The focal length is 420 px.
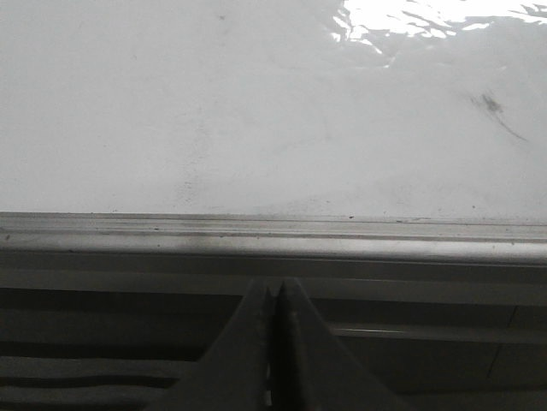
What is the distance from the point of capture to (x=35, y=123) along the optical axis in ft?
0.764

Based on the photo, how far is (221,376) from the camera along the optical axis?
6.8 centimetres

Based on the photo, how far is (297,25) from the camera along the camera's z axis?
0.735 feet

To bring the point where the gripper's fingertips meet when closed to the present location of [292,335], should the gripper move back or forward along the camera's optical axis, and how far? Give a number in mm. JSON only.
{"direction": "back", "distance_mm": 33}

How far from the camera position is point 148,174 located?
22.4 centimetres

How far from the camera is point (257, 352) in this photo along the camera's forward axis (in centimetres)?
7.7

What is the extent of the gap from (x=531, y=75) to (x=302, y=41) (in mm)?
114

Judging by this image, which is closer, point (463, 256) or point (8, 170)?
point (463, 256)

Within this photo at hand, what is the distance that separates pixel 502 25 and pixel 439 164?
0.253 feet

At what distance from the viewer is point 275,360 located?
0.101 meters

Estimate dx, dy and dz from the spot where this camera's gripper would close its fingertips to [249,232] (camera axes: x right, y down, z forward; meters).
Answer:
(-0.012, -0.011, 0.096)

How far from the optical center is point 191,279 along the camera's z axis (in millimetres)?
224

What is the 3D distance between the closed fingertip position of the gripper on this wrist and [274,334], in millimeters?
16

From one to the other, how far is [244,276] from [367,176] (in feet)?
0.265

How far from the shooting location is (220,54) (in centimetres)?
22.7

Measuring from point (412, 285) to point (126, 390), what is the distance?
0.279 meters

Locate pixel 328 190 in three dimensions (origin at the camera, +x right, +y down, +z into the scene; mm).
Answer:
(28, 1, 213)

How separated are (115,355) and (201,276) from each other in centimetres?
16.9

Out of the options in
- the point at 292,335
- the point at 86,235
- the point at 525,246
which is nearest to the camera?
the point at 292,335

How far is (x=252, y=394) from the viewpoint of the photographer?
0.064 metres

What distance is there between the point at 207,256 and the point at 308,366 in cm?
14.4

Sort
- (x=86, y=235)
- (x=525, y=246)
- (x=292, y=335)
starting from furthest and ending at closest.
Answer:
(x=86, y=235), (x=525, y=246), (x=292, y=335)

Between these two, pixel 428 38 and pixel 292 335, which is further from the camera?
pixel 428 38

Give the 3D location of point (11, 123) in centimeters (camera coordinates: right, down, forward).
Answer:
(-14.4, -3.6, 23.4)

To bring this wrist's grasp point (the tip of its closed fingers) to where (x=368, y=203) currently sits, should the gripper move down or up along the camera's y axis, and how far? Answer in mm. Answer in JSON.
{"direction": "up", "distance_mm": 26}

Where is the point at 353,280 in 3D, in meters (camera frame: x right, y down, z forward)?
(0.040, 0.047, 0.214)

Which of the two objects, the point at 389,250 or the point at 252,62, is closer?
the point at 389,250
